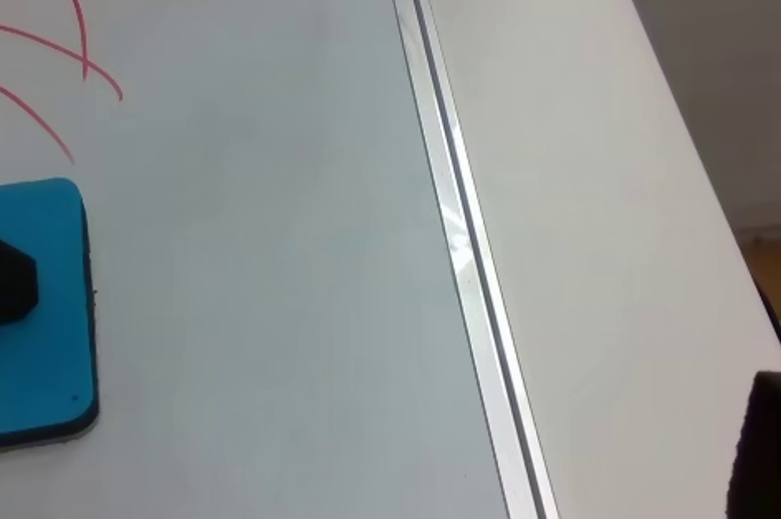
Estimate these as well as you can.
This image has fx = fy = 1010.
What's the straight-line gap from fingertip to the notes at pixel <86, 68>? Round it. Spell it out. -> forty-two centimetres
